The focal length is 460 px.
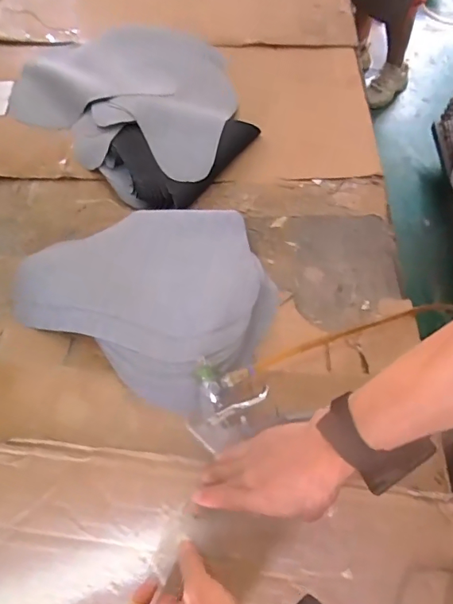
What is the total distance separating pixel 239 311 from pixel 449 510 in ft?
1.088

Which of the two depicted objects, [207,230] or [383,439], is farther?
[207,230]

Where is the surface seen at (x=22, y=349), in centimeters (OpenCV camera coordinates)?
(-27.2, 6.3, 60.5)

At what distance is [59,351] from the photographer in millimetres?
613

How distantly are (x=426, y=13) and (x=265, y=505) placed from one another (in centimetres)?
258.4

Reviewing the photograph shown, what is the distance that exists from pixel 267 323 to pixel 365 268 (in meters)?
0.206

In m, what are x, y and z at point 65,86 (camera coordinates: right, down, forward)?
(-0.314, -0.421, 0.865)

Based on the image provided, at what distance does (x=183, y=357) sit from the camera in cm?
57.7

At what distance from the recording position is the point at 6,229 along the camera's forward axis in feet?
2.393

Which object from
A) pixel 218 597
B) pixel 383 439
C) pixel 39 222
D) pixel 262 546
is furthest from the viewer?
pixel 39 222

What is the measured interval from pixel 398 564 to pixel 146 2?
1.200 metres

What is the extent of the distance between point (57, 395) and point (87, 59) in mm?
691

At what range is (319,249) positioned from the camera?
720 millimetres

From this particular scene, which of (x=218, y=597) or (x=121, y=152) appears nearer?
(x=218, y=597)

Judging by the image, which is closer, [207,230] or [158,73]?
[207,230]

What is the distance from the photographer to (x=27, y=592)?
489 mm

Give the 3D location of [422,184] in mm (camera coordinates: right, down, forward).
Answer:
(756, -455, 1773)

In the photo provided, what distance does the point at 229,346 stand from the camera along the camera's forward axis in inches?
23.22

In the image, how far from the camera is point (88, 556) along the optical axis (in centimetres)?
50.5

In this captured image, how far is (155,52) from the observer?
0.878 metres

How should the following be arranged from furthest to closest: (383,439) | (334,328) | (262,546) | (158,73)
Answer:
(158,73) → (334,328) → (262,546) → (383,439)

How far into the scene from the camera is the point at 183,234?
2.261ft

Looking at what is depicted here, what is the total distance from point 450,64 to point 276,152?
181.1cm
